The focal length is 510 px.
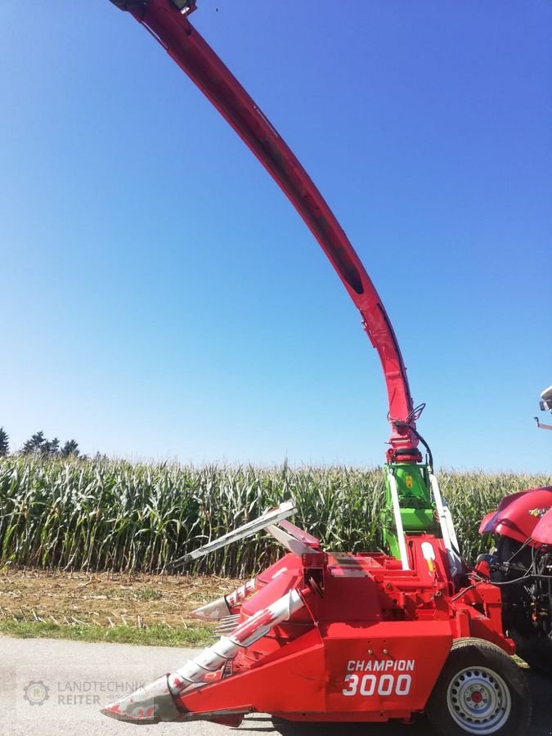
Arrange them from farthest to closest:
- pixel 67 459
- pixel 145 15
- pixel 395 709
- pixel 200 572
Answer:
pixel 67 459 > pixel 200 572 > pixel 145 15 > pixel 395 709

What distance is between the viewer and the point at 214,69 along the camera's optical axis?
201 inches

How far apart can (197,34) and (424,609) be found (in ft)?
18.2

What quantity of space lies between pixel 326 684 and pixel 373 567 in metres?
1.26

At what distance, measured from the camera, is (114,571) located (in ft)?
30.1

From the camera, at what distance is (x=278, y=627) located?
3549 mm

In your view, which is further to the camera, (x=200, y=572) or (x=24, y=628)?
(x=200, y=572)

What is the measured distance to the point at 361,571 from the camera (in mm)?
4008

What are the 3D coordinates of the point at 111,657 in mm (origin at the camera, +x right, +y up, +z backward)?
(-1592, -2800, -4930)

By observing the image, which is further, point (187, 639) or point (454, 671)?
point (187, 639)

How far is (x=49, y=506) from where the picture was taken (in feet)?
31.3

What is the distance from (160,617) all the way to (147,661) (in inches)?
70.5

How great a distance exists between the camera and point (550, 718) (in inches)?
158

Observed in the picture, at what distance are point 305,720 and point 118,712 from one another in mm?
1202

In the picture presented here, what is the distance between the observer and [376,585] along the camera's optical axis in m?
3.82

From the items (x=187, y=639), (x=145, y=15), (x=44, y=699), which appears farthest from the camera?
(x=187, y=639)

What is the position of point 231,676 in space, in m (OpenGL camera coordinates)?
(-0.28, -1.99, -3.28)

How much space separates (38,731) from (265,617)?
1742mm

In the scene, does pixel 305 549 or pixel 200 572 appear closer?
pixel 305 549

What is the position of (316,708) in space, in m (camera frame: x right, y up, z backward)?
(0.26, -2.20, -3.28)

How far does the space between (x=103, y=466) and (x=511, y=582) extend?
8.96m

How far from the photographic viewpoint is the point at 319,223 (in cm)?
566

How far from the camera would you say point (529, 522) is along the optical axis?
4.74 metres
